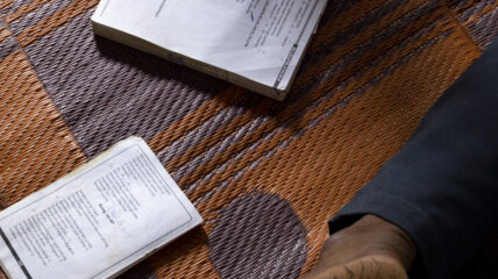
- would the open book at x=89, y=226 be more than 4 cm across
Yes or no?
- Yes
- I need the length of the open book at x=89, y=226. Round it.
- 17 cm
